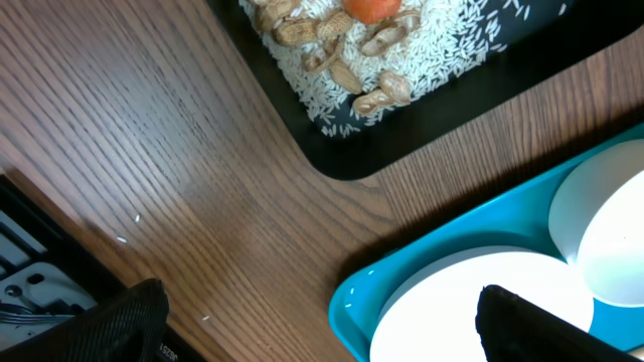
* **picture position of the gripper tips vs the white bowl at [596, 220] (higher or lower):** lower
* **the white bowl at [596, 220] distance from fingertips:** 7.6 inches
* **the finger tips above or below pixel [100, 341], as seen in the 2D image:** above
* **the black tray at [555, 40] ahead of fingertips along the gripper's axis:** 4.7 inches
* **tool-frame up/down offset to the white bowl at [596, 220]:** down by 1.4 inches
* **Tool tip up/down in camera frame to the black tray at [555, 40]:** up
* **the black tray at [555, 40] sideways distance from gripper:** right by 5.0 inches
